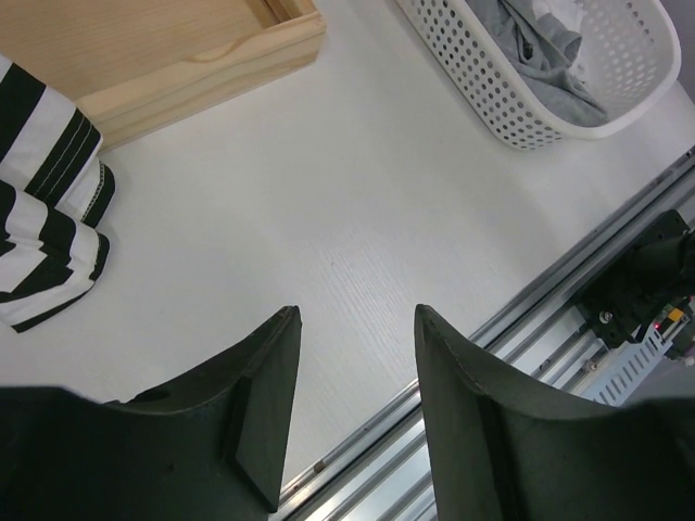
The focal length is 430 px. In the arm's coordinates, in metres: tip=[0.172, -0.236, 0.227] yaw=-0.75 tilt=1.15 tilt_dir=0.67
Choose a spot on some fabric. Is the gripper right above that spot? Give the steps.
Fabric: pixel (57, 189)
Spot straight below the gripper: (277, 347)
Offset right in the picture: about -0.160 m
Offset up in the picture: about 0.100 m
Picture right, in the arm's axes = (cos(yaw), sin(yaw)) = (cos(-0.75), sin(-0.75)) = (0.732, -0.682)
Picture up, in the arm's axes = (-sin(yaw), cos(yaw)) = (0.682, 0.732)
Move = offset right * picture right + offset up * picture up = -0.160 * (0.732, -0.682) + 0.100 * (0.682, 0.732) = (-0.049, 0.182) m
Goal = tip + move = (0.172, -0.236) + (-0.049, 0.182) = (0.123, -0.054) m
Length of the move = sqrt((-0.049)^2 + 0.182^2) = 0.188 m
Lined up (within 0.02 m)? 0.188 >= 0.02, so no
